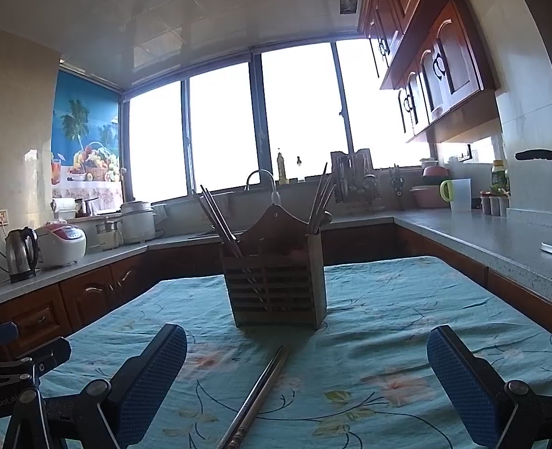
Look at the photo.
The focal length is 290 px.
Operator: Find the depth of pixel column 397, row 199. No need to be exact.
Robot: 6 ft
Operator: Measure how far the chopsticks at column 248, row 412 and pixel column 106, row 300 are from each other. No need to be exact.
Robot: 4 ft
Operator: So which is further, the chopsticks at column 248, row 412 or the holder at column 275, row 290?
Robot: the holder
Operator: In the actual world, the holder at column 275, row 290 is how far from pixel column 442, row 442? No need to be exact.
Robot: 1 ft
